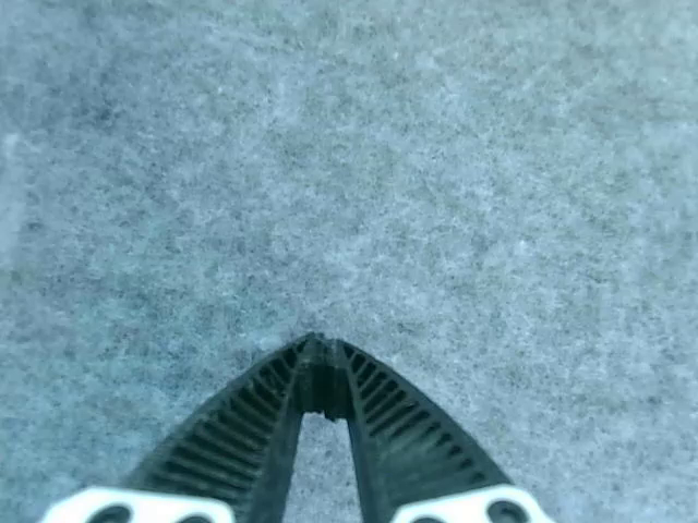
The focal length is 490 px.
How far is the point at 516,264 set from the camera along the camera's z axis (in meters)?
0.143

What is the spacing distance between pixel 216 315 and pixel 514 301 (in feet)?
0.277

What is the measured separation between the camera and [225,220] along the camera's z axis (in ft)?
0.466

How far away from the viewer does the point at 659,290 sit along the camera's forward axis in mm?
144

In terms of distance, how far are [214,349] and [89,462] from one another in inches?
1.75

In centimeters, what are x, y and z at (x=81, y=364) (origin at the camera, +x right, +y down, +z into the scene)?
(-7.6, 2.8, 13.6)

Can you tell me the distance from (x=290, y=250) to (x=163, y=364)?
0.155 ft

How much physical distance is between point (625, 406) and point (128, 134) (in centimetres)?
16.1

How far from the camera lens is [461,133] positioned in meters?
0.149

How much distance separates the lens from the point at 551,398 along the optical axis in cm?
13.7

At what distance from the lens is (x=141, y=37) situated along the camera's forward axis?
14.6cm

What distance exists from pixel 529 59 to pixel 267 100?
0.082 meters

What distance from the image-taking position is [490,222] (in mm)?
144

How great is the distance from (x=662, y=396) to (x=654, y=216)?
0.170 feet

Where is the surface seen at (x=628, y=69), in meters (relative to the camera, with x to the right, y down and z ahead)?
(0.085, -0.061, 0.156)

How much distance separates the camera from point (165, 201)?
142mm

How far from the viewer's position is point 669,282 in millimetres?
143

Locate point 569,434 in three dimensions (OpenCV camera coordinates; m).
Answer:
(0.058, 0.047, 0.136)
